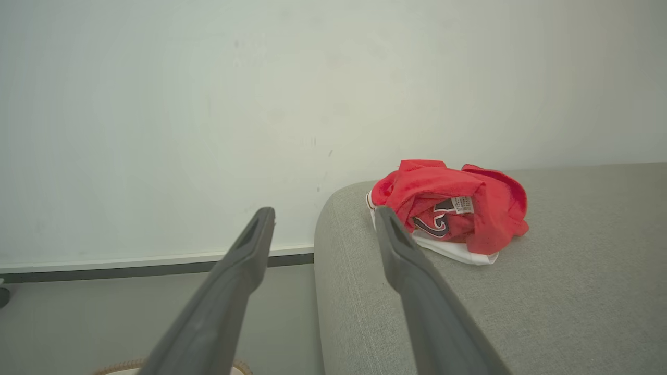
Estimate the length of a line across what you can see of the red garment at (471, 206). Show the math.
True span ≈ 19.0 cm
Edges: (383, 178), (528, 225)
Span in pixels = sqrt((528 - 383)^2 + (225 - 178)^2) = 152 px
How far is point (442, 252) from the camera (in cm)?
30.2
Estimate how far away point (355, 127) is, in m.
0.60
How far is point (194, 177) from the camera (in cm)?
61.6
